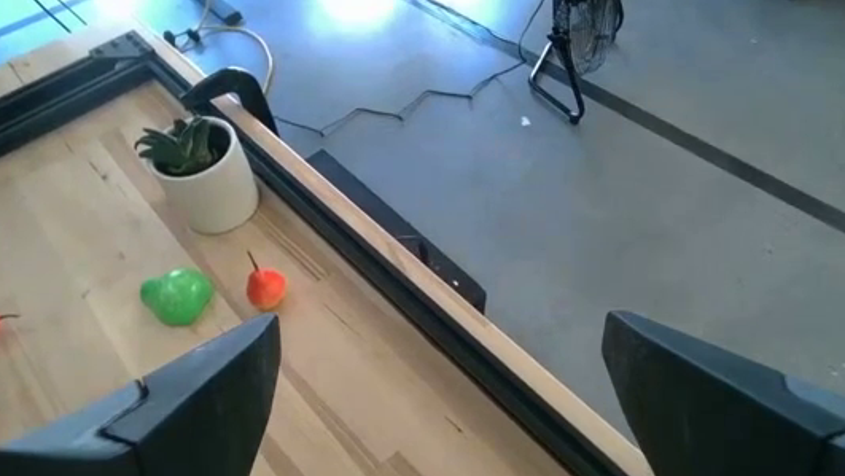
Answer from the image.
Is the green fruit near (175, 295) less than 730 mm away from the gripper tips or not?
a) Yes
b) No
a) Yes
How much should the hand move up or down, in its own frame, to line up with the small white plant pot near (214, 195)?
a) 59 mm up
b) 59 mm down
b) 59 mm down
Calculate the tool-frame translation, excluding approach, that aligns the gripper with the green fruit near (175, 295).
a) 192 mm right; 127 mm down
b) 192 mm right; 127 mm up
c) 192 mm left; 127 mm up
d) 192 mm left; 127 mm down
d) 192 mm left; 127 mm down
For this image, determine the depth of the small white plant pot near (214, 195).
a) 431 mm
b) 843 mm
a) 431 mm
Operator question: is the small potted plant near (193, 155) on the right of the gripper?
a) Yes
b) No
b) No
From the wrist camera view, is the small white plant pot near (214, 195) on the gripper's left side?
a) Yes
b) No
a) Yes
